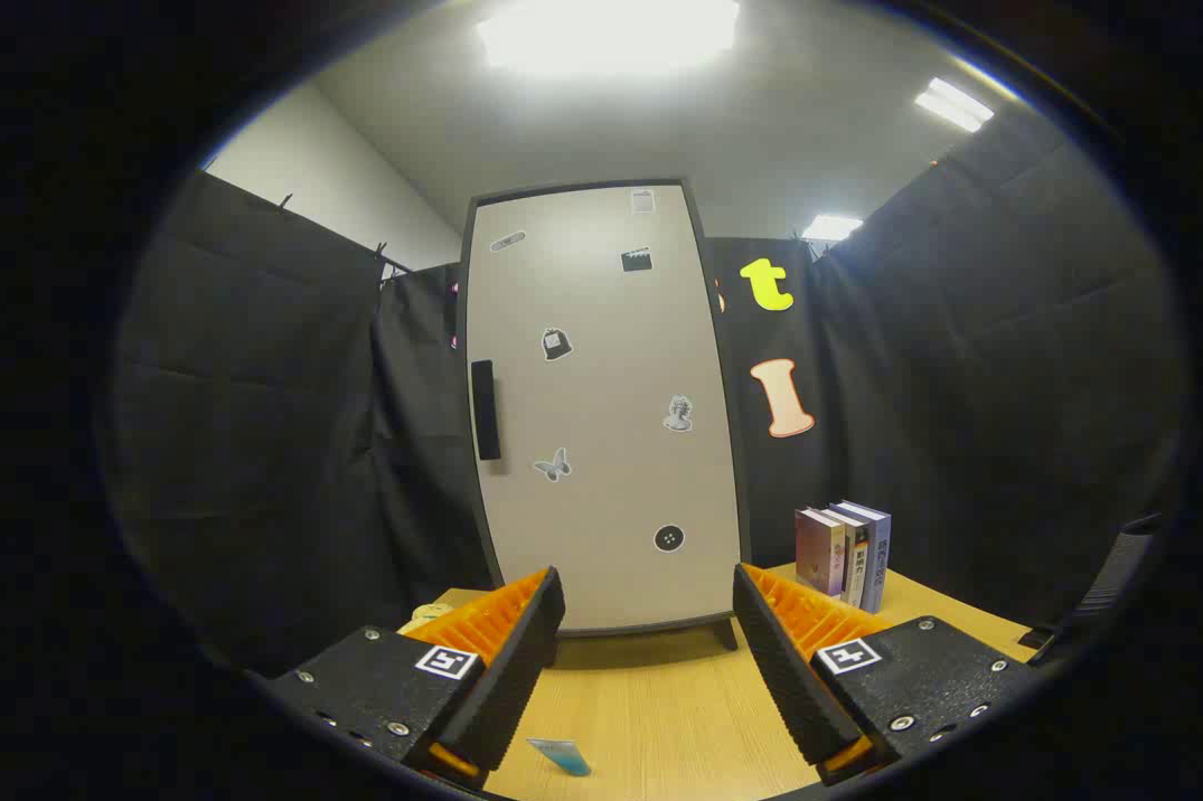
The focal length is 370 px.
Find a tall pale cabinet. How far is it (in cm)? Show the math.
Position in the image: (604, 414)
Endpoints: (475, 422), (725, 395)
Size in pixels = sqrt((725 - 475)**2 + (422 - 395)**2) = 251 px
Physical size ~ 32.6 cm
Depth = focal length * physical size / size in pixels = 370 * 32.6 / 251 = 48.1 cm
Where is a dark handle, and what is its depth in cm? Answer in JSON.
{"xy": [485, 411], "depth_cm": 43.5}
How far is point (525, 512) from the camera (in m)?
0.442
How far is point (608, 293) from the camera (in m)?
0.462
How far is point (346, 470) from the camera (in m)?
0.927
